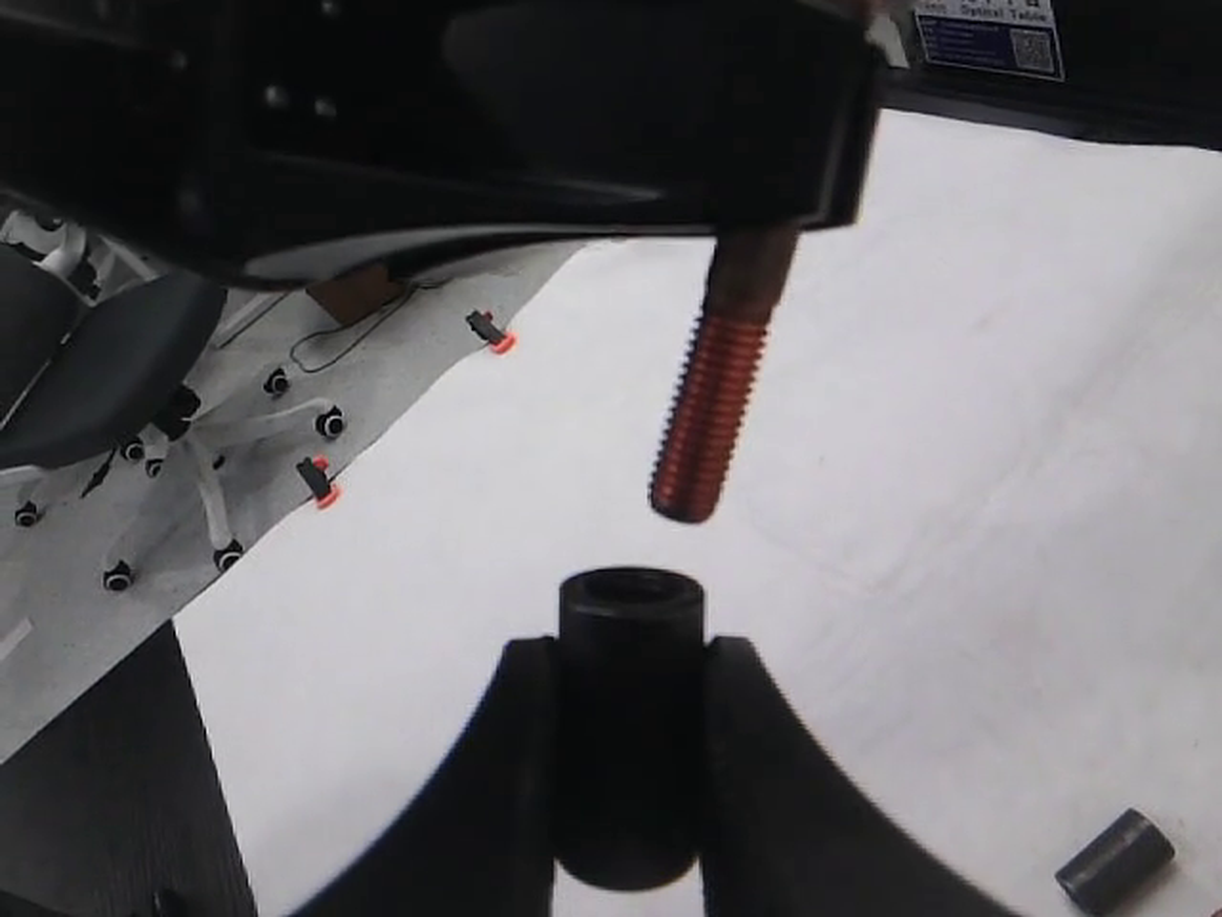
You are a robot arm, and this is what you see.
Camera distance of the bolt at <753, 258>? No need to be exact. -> about 10 centimetres
